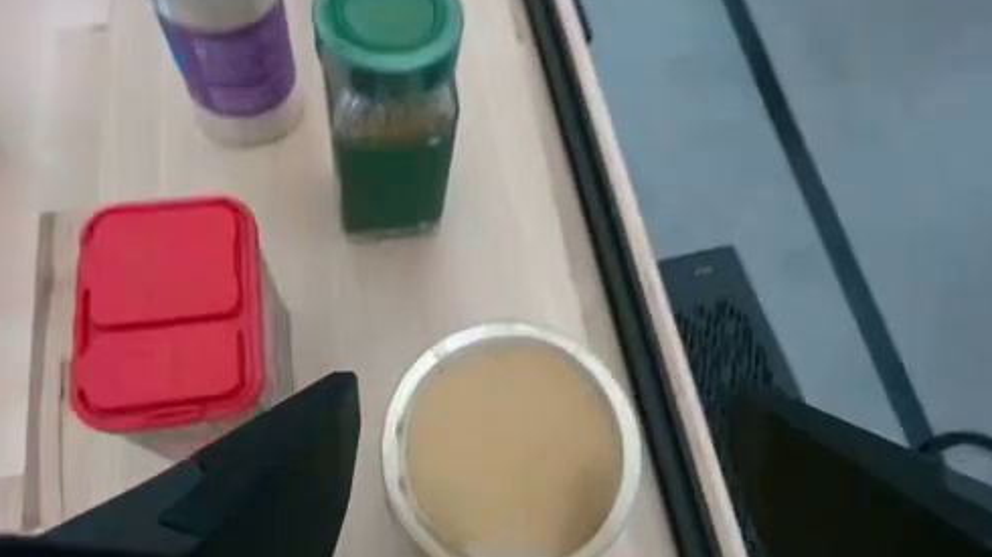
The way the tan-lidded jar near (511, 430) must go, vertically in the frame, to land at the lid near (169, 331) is up.
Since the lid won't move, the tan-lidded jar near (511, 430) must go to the left in the image to meet it.
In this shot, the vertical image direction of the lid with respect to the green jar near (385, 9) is down.
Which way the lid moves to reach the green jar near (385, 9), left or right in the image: right.
